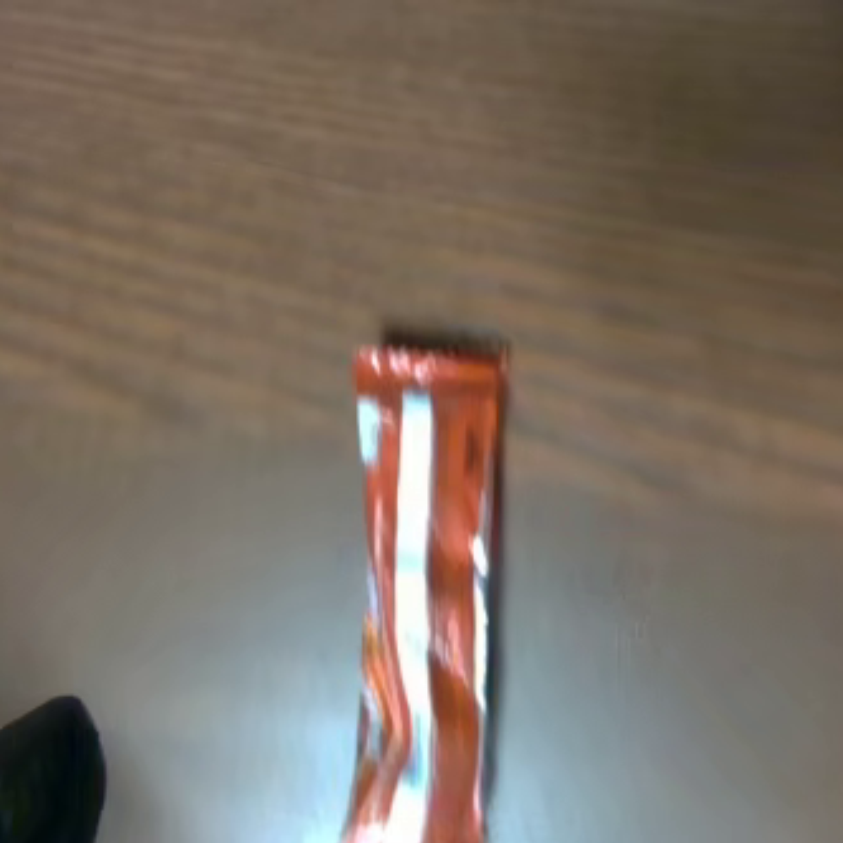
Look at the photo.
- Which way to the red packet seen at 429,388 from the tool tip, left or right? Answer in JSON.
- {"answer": "left"}
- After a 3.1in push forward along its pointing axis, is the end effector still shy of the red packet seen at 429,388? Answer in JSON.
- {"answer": true}
